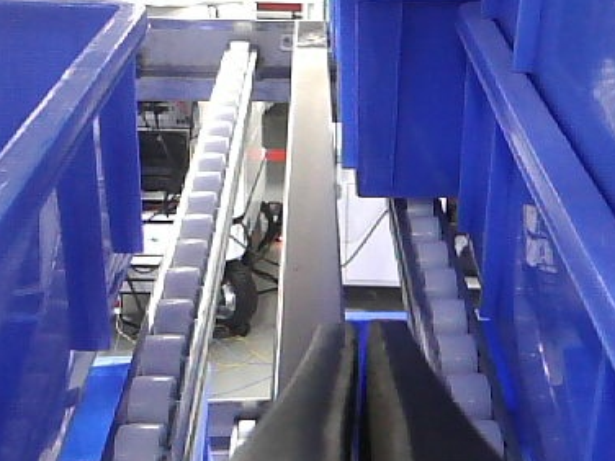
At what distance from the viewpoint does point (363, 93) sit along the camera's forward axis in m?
0.584

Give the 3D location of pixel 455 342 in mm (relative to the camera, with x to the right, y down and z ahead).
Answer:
(92, 69, 501)

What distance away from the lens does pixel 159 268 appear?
1.853 feet

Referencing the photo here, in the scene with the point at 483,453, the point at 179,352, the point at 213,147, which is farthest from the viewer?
the point at 213,147

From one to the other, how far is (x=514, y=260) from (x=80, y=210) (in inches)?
8.97

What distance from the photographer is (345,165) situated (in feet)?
2.089

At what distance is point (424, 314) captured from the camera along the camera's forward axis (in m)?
0.534

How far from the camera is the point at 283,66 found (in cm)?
104.1

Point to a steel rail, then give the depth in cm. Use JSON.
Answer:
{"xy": [309, 239], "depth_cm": 55.4}

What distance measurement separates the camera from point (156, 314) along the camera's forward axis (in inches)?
20.63

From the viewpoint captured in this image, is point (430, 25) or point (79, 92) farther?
point (430, 25)

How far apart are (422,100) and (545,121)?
23.3 centimetres

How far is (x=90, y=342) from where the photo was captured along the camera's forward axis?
0.447 m

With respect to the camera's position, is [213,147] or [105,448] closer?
[105,448]

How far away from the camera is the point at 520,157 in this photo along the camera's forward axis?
13.53 inches

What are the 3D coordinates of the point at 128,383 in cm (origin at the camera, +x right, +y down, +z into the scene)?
(-9.7, 8.3, 45.8)

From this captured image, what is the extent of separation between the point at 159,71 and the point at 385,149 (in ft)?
1.740

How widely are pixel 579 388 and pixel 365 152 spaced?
0.313 metres
